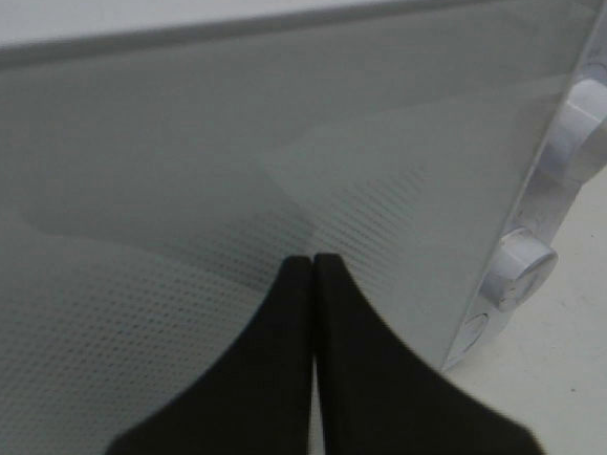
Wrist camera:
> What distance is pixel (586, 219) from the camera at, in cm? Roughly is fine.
Approx. 45 cm
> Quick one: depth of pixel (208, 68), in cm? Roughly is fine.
Approx. 9 cm
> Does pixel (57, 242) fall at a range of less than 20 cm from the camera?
Yes
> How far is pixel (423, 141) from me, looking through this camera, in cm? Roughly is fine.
Approx. 13 cm
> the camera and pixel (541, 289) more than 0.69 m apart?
No
